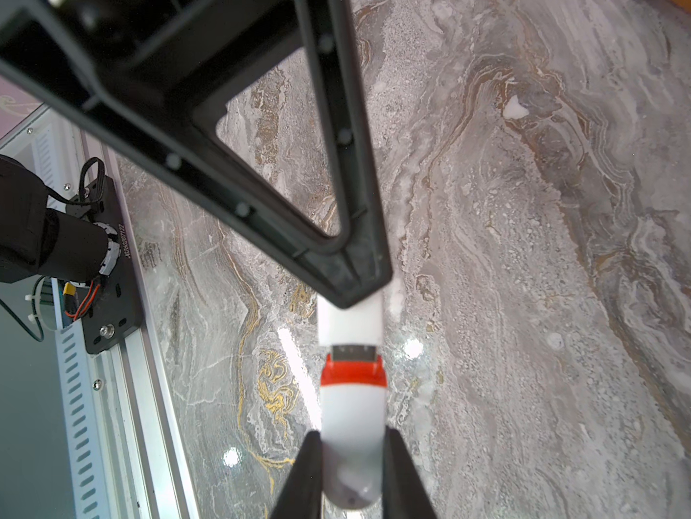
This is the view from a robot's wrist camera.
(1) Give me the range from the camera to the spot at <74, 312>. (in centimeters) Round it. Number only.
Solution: 37
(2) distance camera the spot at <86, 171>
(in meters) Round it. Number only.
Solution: 0.40
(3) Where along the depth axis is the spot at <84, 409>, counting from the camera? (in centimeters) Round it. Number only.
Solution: 34
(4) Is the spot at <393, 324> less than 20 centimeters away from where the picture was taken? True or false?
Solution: false
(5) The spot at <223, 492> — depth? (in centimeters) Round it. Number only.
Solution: 27
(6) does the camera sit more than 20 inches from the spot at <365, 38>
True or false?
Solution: false
